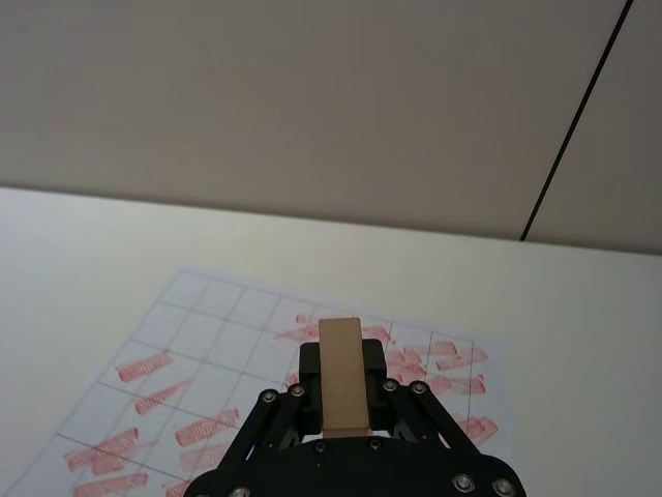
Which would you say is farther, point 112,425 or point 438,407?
point 112,425

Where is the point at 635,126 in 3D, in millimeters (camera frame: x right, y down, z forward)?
(249, -100, 332)

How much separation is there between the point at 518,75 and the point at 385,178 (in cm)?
14.3

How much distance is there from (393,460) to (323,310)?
0.834 feet

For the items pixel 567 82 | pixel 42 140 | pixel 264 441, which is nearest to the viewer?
pixel 264 441

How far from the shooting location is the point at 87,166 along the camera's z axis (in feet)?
1.474

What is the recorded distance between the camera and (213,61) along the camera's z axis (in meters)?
0.355

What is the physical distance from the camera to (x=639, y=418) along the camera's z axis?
0.303 metres

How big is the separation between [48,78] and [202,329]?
0.292 metres

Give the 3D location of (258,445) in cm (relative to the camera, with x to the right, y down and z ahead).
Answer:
(-2.3, 6.1, 12.4)

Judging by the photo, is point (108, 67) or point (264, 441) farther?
point (108, 67)

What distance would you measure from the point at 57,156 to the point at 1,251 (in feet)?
0.393

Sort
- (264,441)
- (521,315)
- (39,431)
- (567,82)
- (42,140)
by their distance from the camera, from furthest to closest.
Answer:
(42,140) > (521,315) > (567,82) > (39,431) > (264,441)

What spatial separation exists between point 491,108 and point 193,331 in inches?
12.30

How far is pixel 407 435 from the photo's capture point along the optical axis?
13.0cm

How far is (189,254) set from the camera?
39.8 centimetres

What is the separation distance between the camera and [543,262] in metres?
0.407

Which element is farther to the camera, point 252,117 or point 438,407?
point 252,117

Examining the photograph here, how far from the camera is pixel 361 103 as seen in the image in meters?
0.357

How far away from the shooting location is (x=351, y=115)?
1.200 feet

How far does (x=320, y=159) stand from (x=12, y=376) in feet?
1.016

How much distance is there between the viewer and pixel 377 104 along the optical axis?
0.355 m

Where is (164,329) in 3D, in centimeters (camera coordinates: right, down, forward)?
(-14.0, 6.8, 33.7)
